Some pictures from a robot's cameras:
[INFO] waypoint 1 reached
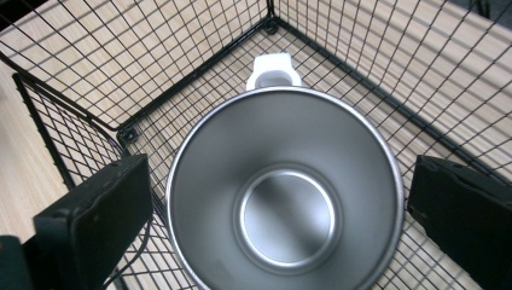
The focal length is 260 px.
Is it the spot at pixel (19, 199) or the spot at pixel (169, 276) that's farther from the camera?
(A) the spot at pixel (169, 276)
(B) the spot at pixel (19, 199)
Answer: (B)
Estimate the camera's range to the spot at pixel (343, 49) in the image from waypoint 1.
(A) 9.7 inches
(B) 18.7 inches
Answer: (A)
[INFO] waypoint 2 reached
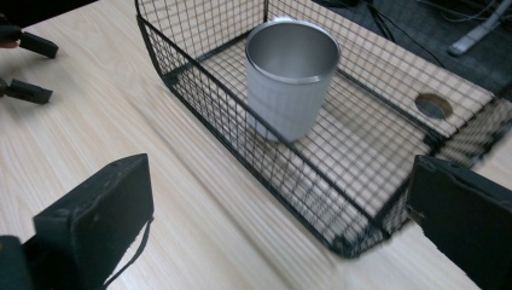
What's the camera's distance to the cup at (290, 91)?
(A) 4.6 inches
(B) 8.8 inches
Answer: (B)
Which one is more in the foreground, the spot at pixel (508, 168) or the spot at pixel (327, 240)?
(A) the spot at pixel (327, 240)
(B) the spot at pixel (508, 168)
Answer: (A)
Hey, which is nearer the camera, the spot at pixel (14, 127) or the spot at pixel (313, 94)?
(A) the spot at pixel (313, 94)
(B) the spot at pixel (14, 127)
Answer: (A)
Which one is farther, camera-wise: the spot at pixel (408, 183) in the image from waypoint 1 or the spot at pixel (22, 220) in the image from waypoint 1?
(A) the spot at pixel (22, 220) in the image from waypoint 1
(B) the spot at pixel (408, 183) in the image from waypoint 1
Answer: (A)
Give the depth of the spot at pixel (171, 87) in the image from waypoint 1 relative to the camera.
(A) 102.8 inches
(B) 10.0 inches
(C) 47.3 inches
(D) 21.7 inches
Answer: (B)
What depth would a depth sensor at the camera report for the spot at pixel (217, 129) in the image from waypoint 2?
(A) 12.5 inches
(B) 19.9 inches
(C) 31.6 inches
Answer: (A)
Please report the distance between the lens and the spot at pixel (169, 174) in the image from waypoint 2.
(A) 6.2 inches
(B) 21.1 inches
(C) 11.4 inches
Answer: (C)
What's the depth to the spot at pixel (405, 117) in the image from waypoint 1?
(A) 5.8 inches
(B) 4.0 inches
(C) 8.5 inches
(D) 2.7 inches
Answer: (C)
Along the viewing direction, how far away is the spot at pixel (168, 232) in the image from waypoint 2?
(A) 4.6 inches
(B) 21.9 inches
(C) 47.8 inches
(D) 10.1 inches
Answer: (D)
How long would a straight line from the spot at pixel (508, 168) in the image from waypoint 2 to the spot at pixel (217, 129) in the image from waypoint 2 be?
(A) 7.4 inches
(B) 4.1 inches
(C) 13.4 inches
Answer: (C)
